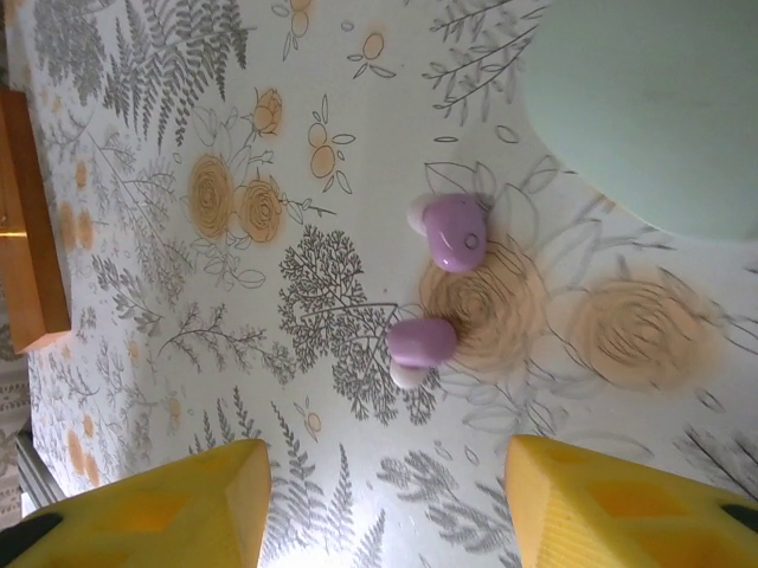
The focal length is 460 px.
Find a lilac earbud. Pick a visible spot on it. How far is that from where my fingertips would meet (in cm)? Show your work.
Where the fingertips would meet: pixel (388, 459), depth ≈ 9.3 cm
Lilac earbud: pixel (451, 219), depth ≈ 12.1 cm
Ahead = object depth − fingertip depth = 12.1 − 9.3 = 2.8 cm
Right of the fingertips ≈ 1.7 cm
Down from the fingertips ≈ -5.2 cm
Total distance = √(ahead² + right² + down²) = √(2.8² + 1.7² + (-5.2)²) = 6.1 cm
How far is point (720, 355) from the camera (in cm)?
9.7
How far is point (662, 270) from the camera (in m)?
0.103
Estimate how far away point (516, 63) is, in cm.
11.9
